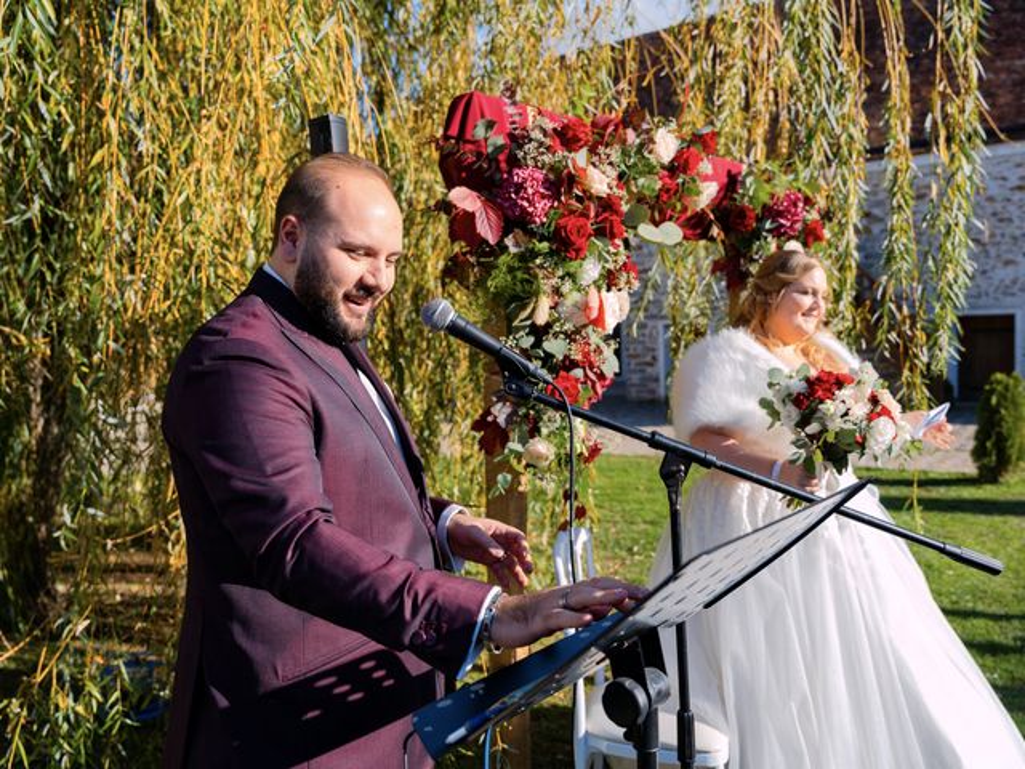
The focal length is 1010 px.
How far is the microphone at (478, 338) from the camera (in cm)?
180.6
